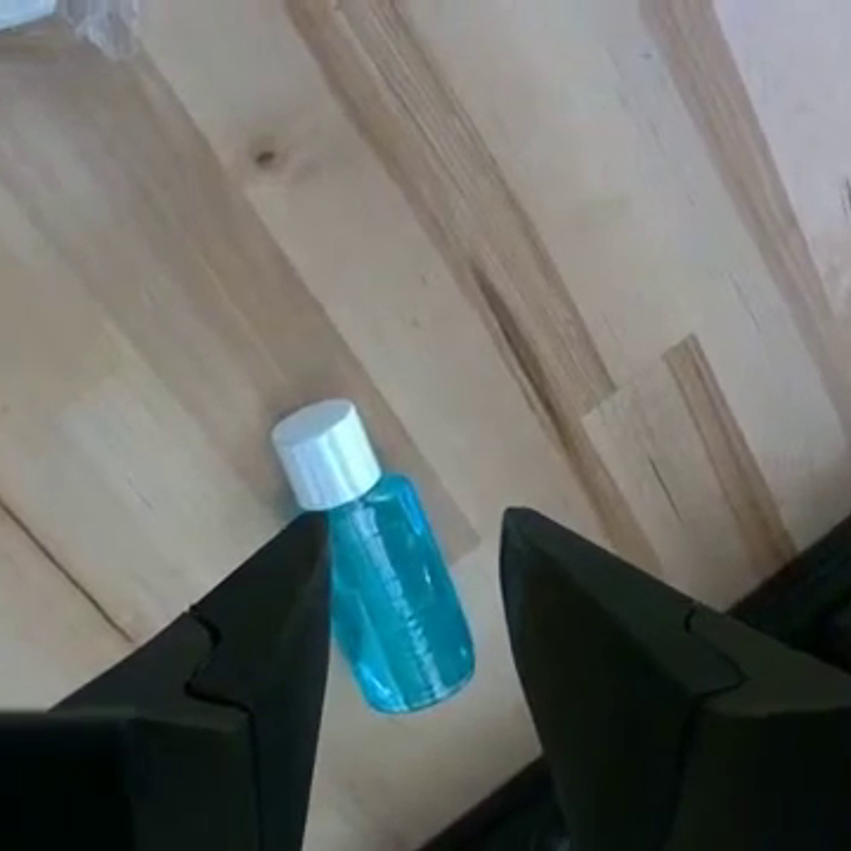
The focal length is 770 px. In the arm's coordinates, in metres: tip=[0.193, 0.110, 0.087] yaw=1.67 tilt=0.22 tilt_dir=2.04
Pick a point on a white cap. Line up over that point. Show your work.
White cap: pixel (327, 457)
Where the gripper would land: (323, 393)
Offset right in the picture ≈ -0.001 m
Offset up in the picture ≈ -0.012 m
Picture right, in the arm's axes = (cos(yaw), sin(yaw)) = (cos(1.67), sin(1.67)) = (-0.099, 0.995)
Picture up, in the arm's axes = (-sin(yaw), cos(yaw)) = (-0.995, -0.099)
Move = offset right × picture right + offset up × picture up = -0.001 × (-0.099, 0.995) + (-0.012) × (-0.995, -0.099) = (0.012, 0.000) m
Goal = tip + move = (0.193, 0.110) + (0.012, 0.000) = (0.205, 0.110) m
Distance to move = √(0.012² + 0.000²) = 0.012 m
Lined up before the move (within 0.02 m)? 0.012 < 0.02, so yes
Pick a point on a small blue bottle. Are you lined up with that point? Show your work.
Small blue bottle: pixel (400, 634)
Where the gripper would land: (323, 393)
Offset right in the picture ≈ 0.019 m
Offset up in the picture ≈ -0.065 m
Picture right, in the arm's axes = (cos(yaw), sin(yaw)) = (cos(1.67), sin(1.67)) = (-0.099, 0.995)
Picture up, in the arm's axes = (-sin(yaw), cos(yaw)) = (-0.995, -0.099)
Move = offset right × picture right + offset up × picture up = 0.019 × (-0.099, 0.995) + (-0.065) × (-0.995, -0.099) = (0.063, 0.025) m
Goal = tip + move = (0.193, 0.110) + (0.063, 0.025) = (0.256, 0.135) m
Distance to move = √(0.063² + 0.025²) = 0.068 m
Lined up (within 0.02 m)? 0.068 ≥ 0.02, so no
